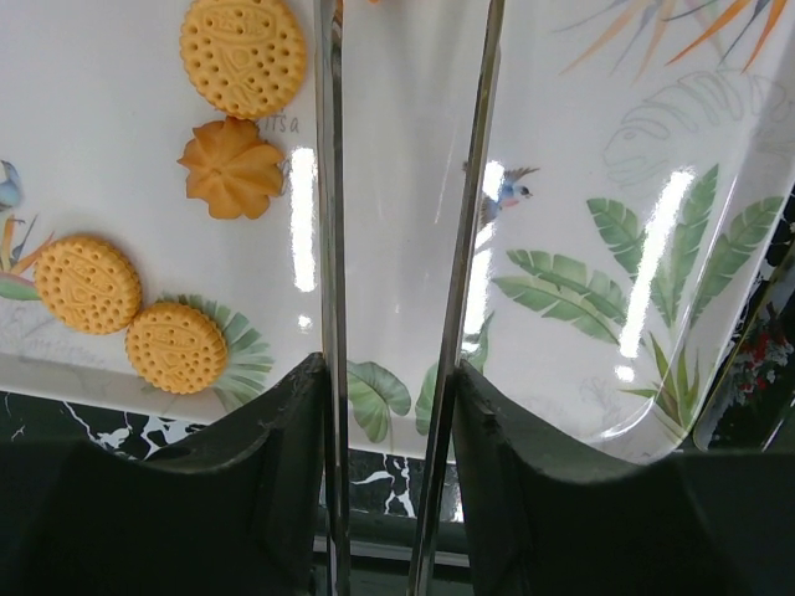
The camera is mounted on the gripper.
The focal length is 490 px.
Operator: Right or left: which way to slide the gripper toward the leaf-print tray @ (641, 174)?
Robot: right
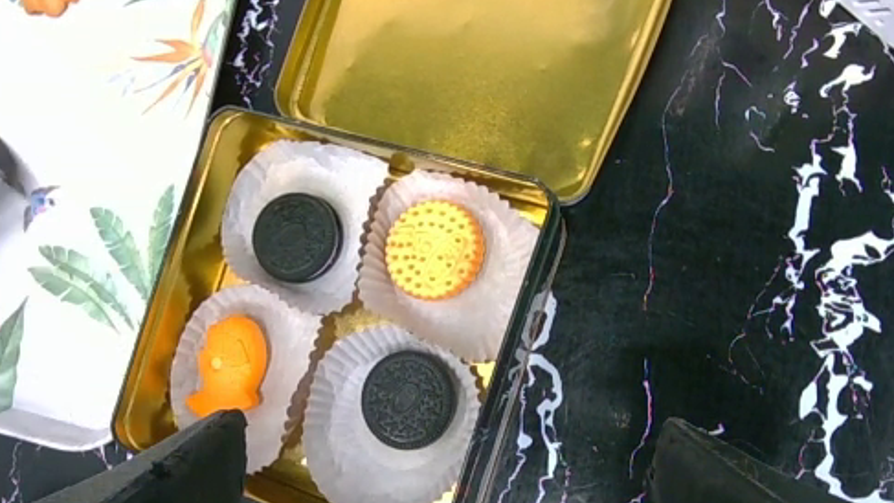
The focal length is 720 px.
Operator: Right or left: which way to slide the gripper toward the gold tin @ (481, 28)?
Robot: right
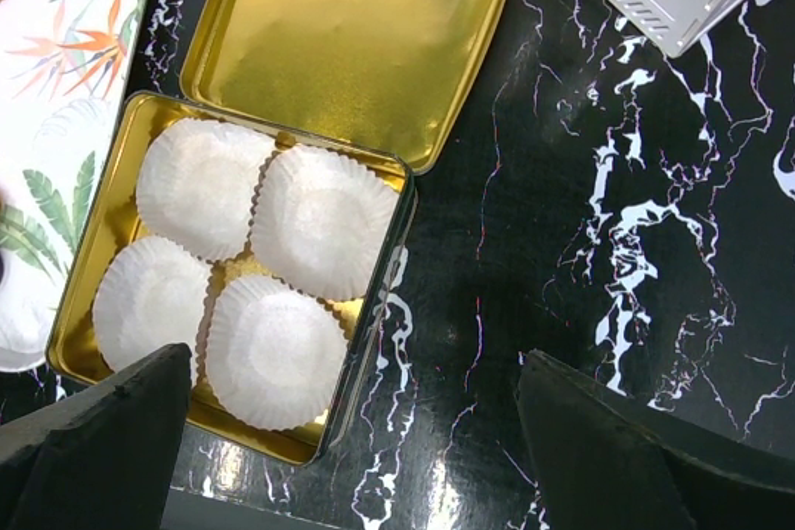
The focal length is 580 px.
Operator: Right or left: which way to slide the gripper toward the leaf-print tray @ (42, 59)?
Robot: left
